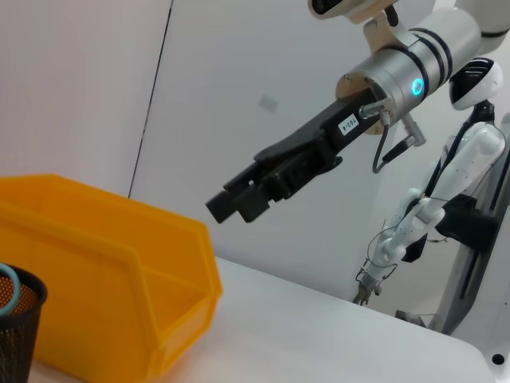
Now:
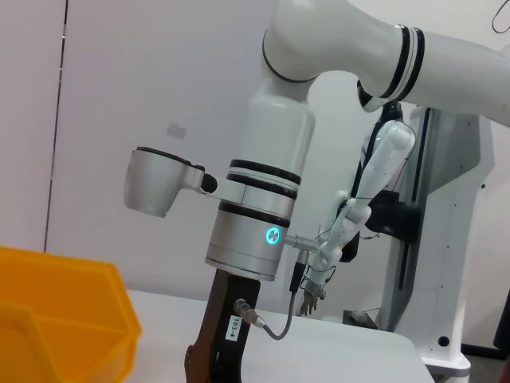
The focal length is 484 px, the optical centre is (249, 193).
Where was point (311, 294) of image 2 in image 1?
[365, 288]
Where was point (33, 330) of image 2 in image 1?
[136, 273]
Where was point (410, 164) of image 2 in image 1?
[494, 172]
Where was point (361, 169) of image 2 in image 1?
[440, 169]
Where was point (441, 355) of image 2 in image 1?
[496, 373]
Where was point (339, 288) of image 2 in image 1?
[394, 288]
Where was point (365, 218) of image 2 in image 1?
[436, 220]
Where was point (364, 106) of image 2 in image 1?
[454, 103]
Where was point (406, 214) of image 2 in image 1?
[481, 222]
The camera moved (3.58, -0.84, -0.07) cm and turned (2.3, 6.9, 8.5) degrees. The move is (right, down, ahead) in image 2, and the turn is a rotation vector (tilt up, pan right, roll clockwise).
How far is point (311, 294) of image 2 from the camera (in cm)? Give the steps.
Same point in image 1: (365, 288)
Lens distortion: small
Without the rotation = (365, 288) rotated by (-2.3, -6.9, -8.5) degrees = (320, 292)
Shift in x = 320 - 311 = 9 px, too small to triangulate
Estimated depth ≈ 200.5 cm
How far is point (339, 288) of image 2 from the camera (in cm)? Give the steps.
Same point in image 1: (394, 288)
Lens distortion: small
Without the rotation = (394, 288) rotated by (-2.3, -6.9, -8.5) degrees = (347, 287)
Shift in x = 347 - 339 = 8 px, too small to triangulate
Estimated depth ≈ 270.7 cm
